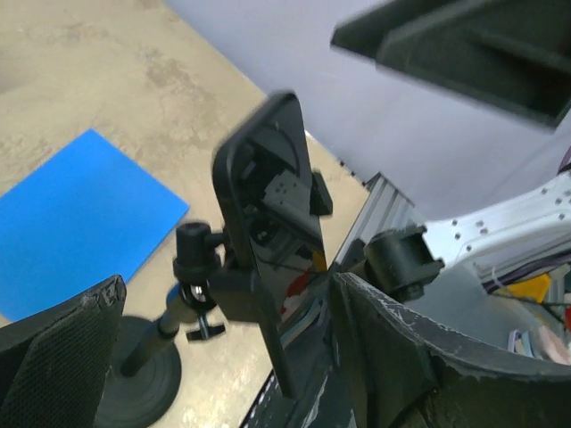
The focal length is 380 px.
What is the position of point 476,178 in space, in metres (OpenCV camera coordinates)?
(0.339, -0.062, 0.710)

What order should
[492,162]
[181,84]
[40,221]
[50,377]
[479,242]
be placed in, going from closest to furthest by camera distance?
[50,377]
[40,221]
[479,242]
[181,84]
[492,162]

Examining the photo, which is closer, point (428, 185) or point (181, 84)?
point (181, 84)

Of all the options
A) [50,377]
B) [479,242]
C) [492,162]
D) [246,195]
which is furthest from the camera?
[492,162]

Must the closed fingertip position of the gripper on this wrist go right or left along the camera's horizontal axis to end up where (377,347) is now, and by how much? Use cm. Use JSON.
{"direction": "right", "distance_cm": 4.6}

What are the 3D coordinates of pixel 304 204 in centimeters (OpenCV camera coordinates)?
(0.9, -0.4, 18.8)

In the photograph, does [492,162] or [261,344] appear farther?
[492,162]

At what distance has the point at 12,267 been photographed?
35.7 centimetres

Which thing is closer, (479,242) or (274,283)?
(274,283)

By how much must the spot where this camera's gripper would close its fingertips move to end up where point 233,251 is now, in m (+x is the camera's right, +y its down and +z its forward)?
(-0.001, -0.012, 0.005)

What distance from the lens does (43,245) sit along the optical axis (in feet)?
1.250

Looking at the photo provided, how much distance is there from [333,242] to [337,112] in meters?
0.272

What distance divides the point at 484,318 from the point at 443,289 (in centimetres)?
10.1

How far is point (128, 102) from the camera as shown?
1.785ft

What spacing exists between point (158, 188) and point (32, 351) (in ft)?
1.396

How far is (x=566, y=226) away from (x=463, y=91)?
0.382 m

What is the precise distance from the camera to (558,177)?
18.68 inches

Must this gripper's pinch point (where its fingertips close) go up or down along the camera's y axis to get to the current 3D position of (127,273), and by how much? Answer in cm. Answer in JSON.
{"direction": "down", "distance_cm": 4.0}

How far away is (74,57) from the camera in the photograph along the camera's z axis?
1.744 ft

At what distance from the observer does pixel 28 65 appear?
1.590 ft

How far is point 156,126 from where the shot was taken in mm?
551

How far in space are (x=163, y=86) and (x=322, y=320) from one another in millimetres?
432

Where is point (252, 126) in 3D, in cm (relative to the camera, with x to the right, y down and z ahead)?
(-1.2, -3.2, 13.8)

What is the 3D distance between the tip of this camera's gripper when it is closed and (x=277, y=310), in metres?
0.030

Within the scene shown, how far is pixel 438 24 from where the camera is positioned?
0.515ft

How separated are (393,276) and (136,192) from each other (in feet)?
1.085

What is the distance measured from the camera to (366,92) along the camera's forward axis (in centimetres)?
70.8
